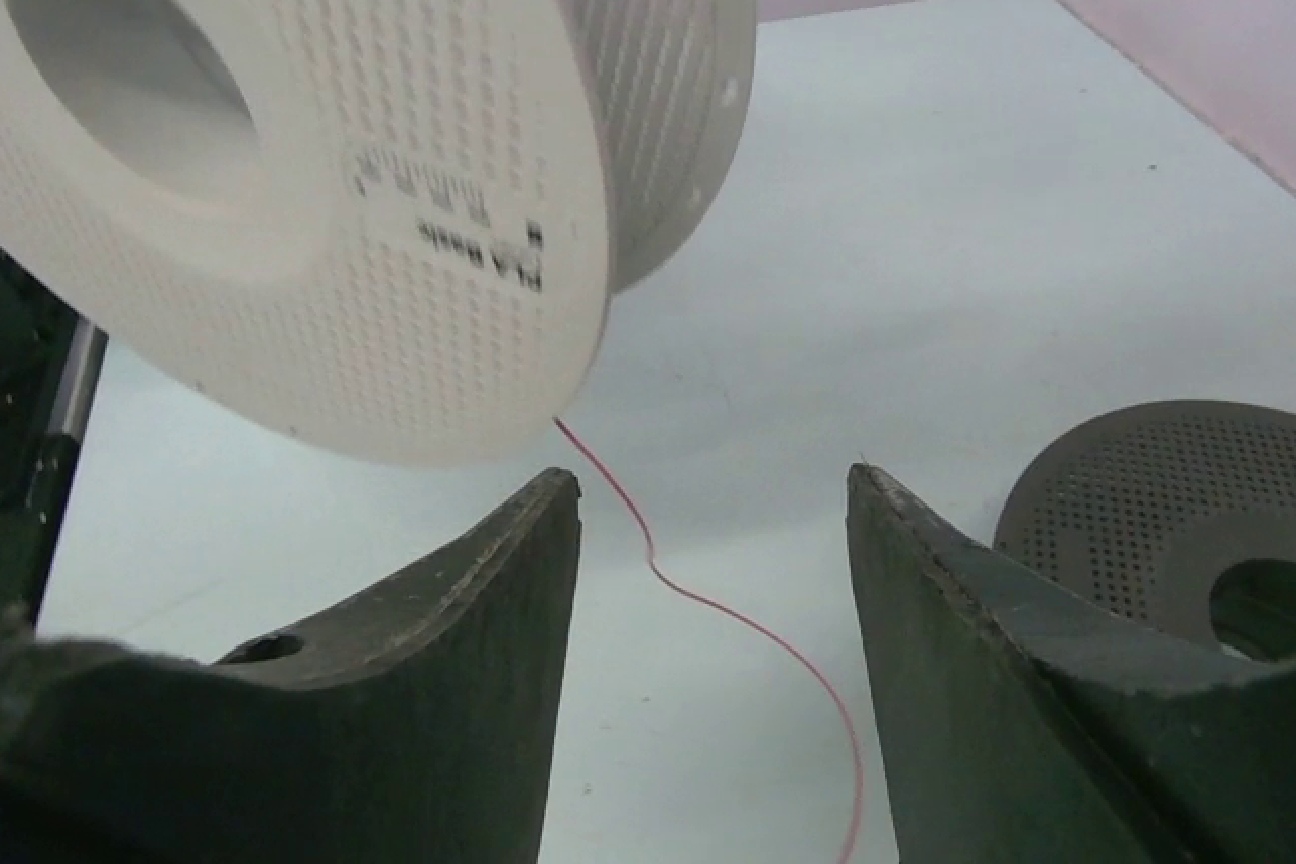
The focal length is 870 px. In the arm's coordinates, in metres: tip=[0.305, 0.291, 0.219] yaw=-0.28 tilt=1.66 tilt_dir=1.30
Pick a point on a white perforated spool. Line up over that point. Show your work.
White perforated spool: pixel (335, 127)
Spot straight below the gripper: (703, 851)
Gap right in the image ≈ -0.067 m
Gap up in the image ≈ 0.044 m
Image right, in the arm's axes = (cos(yaw), sin(yaw)) = (cos(-0.28), sin(-0.28)) = (0.961, -0.276)
Image up, in the arm's axes = (-sin(yaw), cos(yaw)) = (0.276, 0.961)
Move = gap right × image right + gap up × image up = -0.067 × (0.961, -0.276) + 0.044 × (0.276, 0.961) = (-0.052, 0.061) m
Target = tip + move = (0.305, 0.291) + (-0.052, 0.061) = (0.253, 0.352) m
Distance to move = √((-0.052)² + 0.061²) = 0.080 m
Already lined up (within 0.02 m)? 0.080 ≥ 0.02, so no
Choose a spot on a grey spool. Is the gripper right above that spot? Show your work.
Grey spool: pixel (1226, 520)
Spot straight below the gripper: (703, 851)
Gap right in the image ≈ 0.185 m
Gap up in the image ≈ 0.088 m
Image right, in the arm's axes = (cos(yaw), sin(yaw)) = (cos(-0.28), sin(-0.28)) = (0.961, -0.276)
Image up, in the arm's axes = (-sin(yaw), cos(yaw)) = (0.276, 0.961)
Move = gap right × image right + gap up × image up = 0.185 × (0.961, -0.276) + 0.088 × (0.276, 0.961) = (0.202, 0.034) m
Target = tip + move = (0.305, 0.291) + (0.202, 0.034) = (0.507, 0.325) m
Distance to move = √(0.202² + 0.034²) = 0.205 m
Lined up (within 0.02 m)? 0.205 ≥ 0.02, so no
